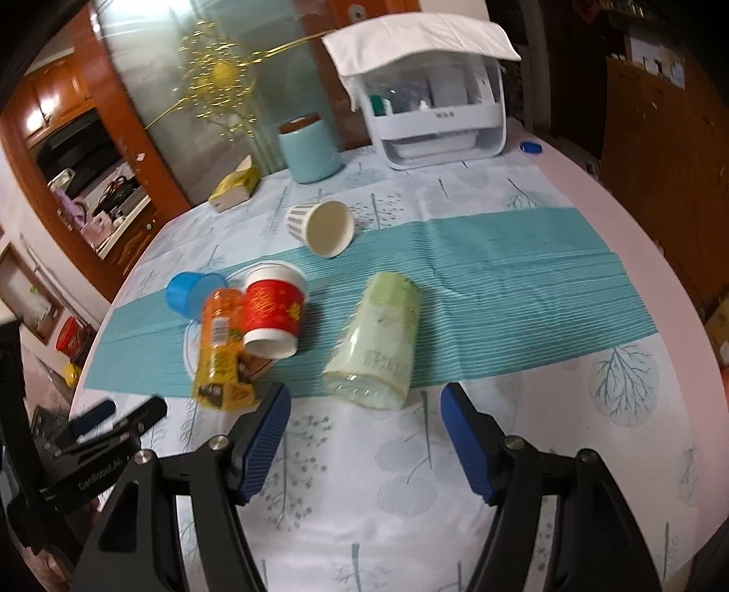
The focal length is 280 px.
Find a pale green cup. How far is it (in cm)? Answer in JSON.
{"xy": [378, 344], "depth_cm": 19.1}
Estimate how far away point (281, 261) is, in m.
0.387
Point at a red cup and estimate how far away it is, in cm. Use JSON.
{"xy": [274, 314], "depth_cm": 25.1}
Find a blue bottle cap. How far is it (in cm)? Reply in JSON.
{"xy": [531, 147], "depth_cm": 42.5}
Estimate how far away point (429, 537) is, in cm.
15.1
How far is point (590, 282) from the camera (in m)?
0.235
